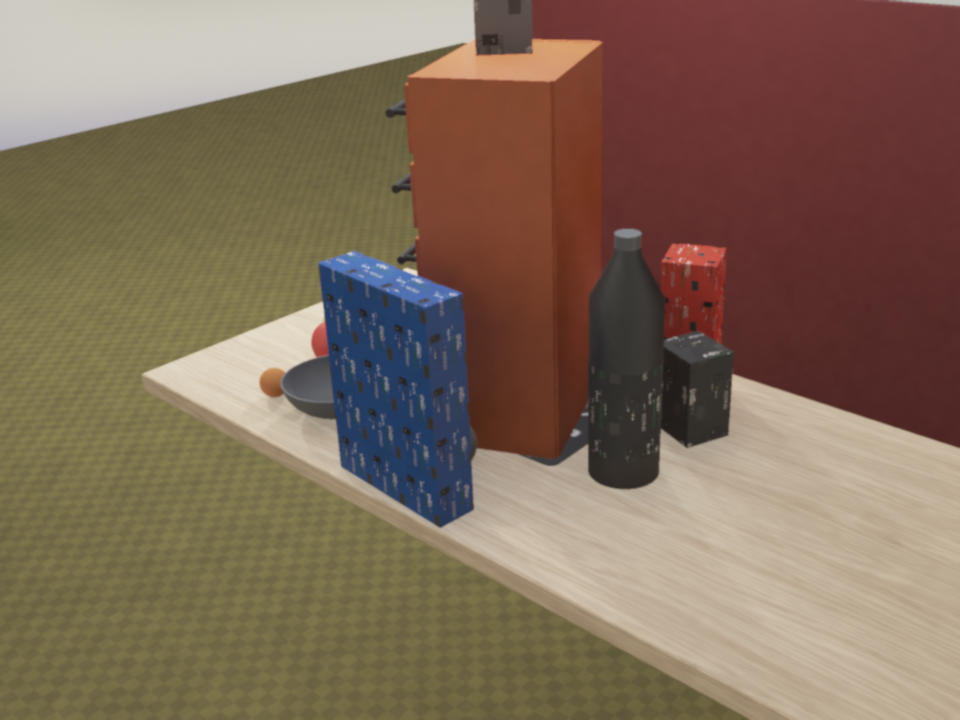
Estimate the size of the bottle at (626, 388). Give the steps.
Actual size ≈ 31.6 cm
Edges: (626, 229), (626, 488)
Size in the image = 488 − 229 = 259 px
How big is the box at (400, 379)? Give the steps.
Actual size ≈ 29.4 cm
Edges: (388, 264), (416, 513)
Size in the image = √((416 − 388)² + (513 − 264)²) = 251 px
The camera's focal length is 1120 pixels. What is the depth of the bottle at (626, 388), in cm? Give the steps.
Distance from the camera = focal length × actual size / size in the image = 1120 × 31.6 / 259 = 136.6 cm
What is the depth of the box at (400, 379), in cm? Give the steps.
Distance from the camera = focal length × actual size / size in the image = 1120 × 29.4 / 251 = 131.2 cm
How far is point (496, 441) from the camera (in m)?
1.435
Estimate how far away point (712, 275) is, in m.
1.439
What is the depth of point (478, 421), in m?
1.431
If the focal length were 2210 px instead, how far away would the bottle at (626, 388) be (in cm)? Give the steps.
Distance from the camera = focal length × actual size / size in the image = 2210 × 31.6 / 259 = 269.6 cm
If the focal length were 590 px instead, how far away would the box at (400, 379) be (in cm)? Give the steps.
Distance from the camera = focal length × actual size / size in the image = 590 × 29.4 / 251 = 69.1 cm
